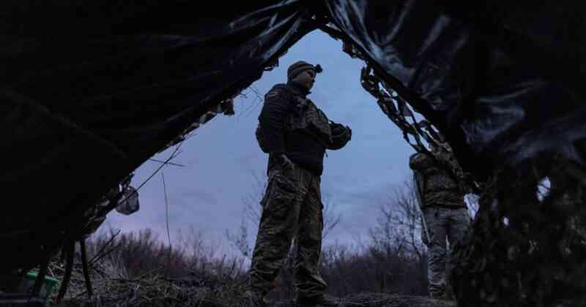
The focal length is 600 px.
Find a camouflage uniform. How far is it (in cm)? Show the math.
Pixel: (292, 188)
Edge pixels: (298, 88), (298, 297)
Size in pixels = 297 - 88 = 209 px
Physical size ≈ 153.0 cm
Distance = focal length · physical size / size in pixels = 600 · 153.0 / 209 = 439.2 cm
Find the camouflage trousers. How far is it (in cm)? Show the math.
Pixel: (288, 226)
Edge pixels: (295, 166), (298, 294)
Size in pixels = √((298 - 295)² + (294 - 166)²) = 128 px
Physical size ≈ 91.2 cm
Distance = focal length · physical size / size in pixels = 600 · 91.2 / 128 = 427.5 cm
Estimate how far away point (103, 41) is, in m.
2.45
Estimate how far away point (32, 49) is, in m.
2.36
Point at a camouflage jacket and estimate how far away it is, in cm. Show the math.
Pixel: (297, 127)
Edge pixels: (269, 91), (322, 171)
Size in pixels = √((322 - 269)² + (171 - 91)²) = 96 px
Physical size ≈ 72.5 cm
Distance = focal length · physical size / size in pixels = 600 · 72.5 / 96 = 453.1 cm
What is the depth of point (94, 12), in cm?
241.9
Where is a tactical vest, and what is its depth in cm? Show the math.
Pixel: (302, 121)
Edge pixels: (256, 129), (327, 117)
Size in pixels = √((327 - 256)² + (129 - 117)²) = 72 px
Physical size ≈ 54.5 cm
Distance = focal length · physical size / size in pixels = 600 · 54.5 / 72 = 454.2 cm
